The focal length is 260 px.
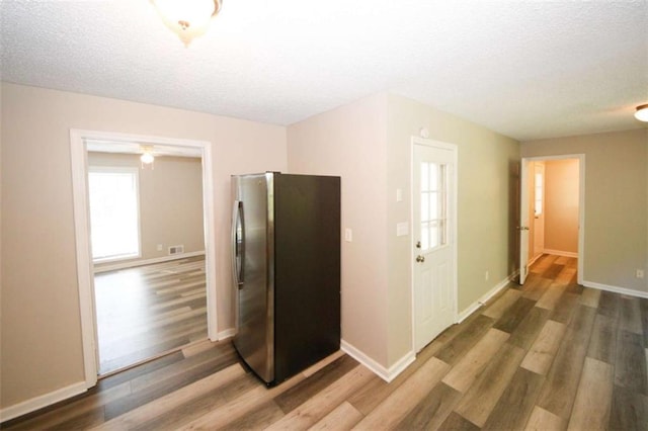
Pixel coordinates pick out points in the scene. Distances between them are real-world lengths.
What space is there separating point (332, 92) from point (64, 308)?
280 cm

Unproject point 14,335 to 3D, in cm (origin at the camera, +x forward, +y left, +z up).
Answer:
(189, 228, -88)

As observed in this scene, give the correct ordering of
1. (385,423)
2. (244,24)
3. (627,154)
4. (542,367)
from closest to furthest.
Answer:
(244,24), (385,423), (542,367), (627,154)

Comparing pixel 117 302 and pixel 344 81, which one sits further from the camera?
pixel 117 302

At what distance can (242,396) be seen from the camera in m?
2.08

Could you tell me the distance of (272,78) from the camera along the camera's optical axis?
6.22 feet

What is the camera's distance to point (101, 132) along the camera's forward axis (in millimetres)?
2174

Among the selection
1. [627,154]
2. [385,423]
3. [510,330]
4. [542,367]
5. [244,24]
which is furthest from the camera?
[627,154]

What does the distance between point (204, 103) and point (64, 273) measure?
1.83 meters

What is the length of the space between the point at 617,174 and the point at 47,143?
22.3 ft

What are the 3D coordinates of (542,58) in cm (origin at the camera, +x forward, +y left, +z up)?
(165, -140, 101)

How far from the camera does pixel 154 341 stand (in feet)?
9.32

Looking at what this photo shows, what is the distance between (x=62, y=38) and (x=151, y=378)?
2561 millimetres

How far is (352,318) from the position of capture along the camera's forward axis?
8.39ft

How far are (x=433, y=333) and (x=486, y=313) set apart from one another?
3.51 feet

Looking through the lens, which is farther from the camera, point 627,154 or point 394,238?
point 627,154

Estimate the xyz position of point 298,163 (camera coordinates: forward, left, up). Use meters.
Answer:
(3.13, 0.31, 0.63)

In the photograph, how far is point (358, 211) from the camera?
2.41m

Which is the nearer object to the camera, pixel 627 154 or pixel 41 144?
pixel 41 144

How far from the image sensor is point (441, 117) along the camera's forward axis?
8.96 ft

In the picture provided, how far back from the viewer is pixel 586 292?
3924 millimetres

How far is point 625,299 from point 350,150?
181 inches

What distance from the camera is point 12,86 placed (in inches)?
72.8
